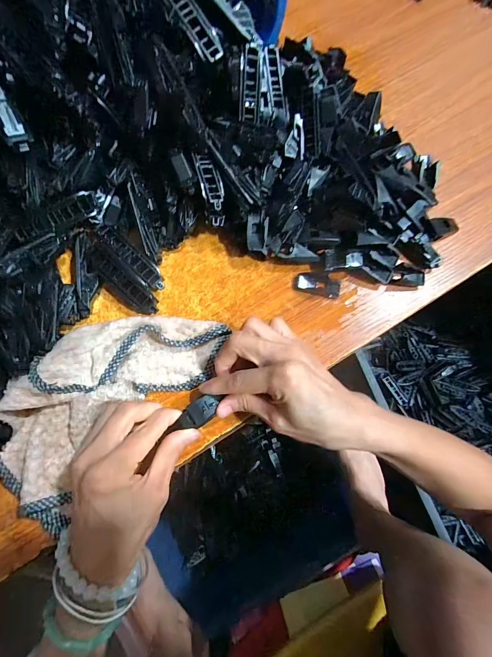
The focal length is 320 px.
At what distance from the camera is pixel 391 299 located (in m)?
0.301

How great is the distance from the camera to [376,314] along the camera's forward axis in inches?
11.78

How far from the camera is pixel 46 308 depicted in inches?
10.16

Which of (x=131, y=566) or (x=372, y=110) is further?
(x=372, y=110)

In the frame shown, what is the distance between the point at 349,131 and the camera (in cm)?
30.9

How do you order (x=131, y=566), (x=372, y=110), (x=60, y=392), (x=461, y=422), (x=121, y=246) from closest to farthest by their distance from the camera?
(x=131, y=566), (x=60, y=392), (x=121, y=246), (x=372, y=110), (x=461, y=422)

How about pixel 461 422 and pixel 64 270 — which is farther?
pixel 461 422

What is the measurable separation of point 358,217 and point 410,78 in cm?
21.0

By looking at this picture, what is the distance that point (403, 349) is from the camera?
0.687 meters

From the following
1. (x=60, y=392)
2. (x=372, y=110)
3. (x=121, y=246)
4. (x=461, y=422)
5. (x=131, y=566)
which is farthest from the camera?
(x=461, y=422)

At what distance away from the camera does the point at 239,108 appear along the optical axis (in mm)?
284

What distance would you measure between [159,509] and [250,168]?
10.97 inches

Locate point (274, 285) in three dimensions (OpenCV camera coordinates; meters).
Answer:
(0.027, -0.041, 0.302)

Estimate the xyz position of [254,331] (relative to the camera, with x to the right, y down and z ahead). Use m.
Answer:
(0.006, 0.002, 0.250)

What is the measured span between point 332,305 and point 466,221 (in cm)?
16.5

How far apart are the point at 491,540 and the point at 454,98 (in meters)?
0.446

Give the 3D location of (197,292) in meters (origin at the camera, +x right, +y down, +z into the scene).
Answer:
(-0.046, -0.033, 0.297)

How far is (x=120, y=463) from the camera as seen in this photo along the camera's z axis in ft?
0.670

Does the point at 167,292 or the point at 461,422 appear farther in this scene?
the point at 461,422

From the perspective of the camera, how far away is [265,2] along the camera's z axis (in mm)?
298

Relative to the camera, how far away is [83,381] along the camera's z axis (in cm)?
26.1

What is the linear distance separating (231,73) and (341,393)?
27.9 cm

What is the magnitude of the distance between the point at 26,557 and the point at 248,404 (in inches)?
8.28
